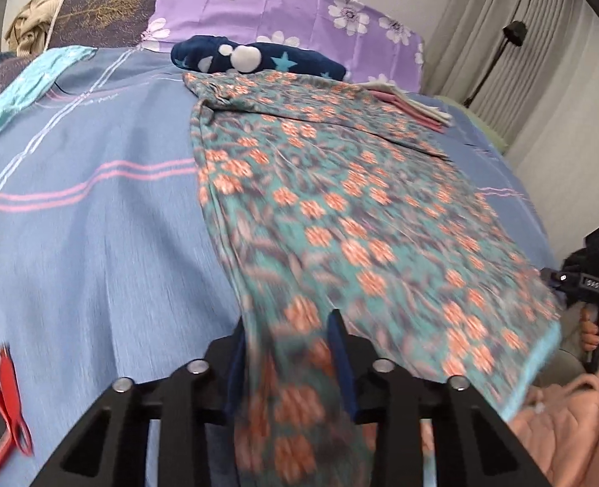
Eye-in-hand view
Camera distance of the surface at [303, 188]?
206 mm.
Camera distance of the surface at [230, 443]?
80 mm.
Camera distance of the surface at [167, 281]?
119 mm.
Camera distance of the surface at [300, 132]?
271 mm.
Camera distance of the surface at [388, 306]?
147 mm.
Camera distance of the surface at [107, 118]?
235 mm.
